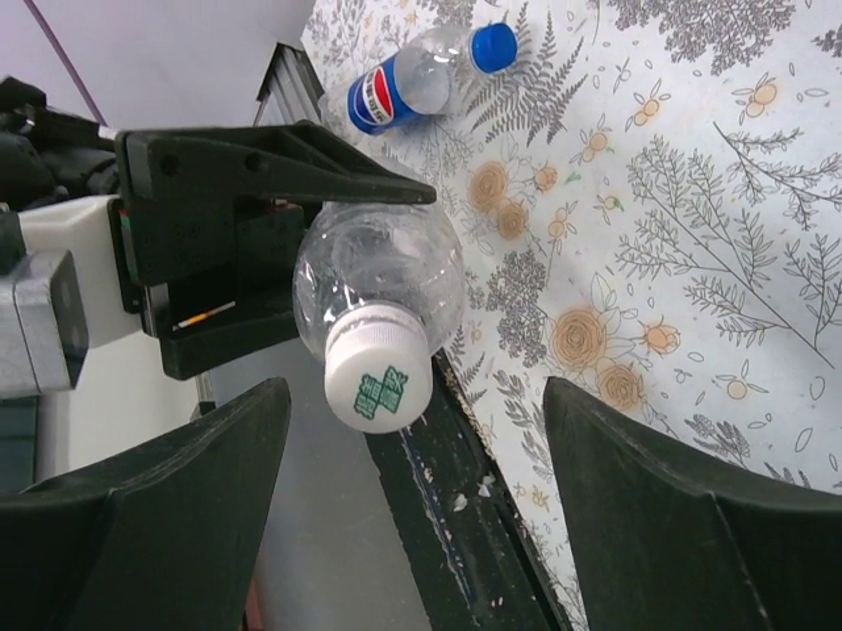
Suppose a cable pulls the blue label seen at (378,111) and the white cap seen at (378,371) toward the lens at the same speed. Does the white cap seen at (378,371) arrive first?
yes
Suppose a leash fixed at the camera lets a toy go as far as the blue cap seen at (495,42) at most. Could the toy get to the white cap seen at (378,371)?
yes
